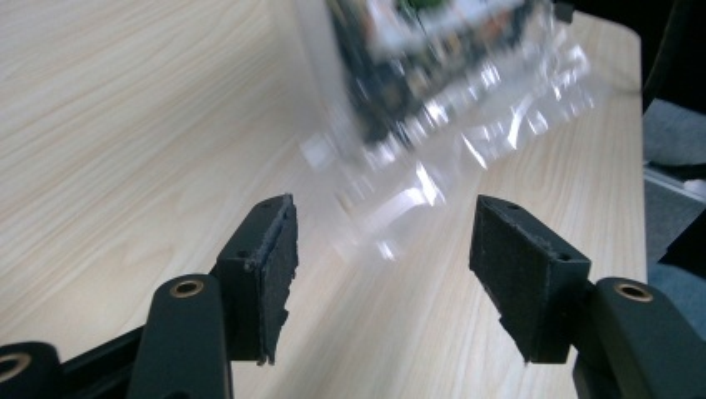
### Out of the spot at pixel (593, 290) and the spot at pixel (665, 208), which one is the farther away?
the spot at pixel (665, 208)

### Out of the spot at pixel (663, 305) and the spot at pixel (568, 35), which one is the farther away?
the spot at pixel (568, 35)

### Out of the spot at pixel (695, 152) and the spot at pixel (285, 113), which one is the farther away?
the spot at pixel (695, 152)

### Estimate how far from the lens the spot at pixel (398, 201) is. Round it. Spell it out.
twenty-two centimetres

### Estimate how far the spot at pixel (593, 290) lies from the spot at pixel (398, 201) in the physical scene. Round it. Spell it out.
fifteen centimetres

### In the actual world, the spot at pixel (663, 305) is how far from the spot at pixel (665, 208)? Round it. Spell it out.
one hundred thirty-three centimetres

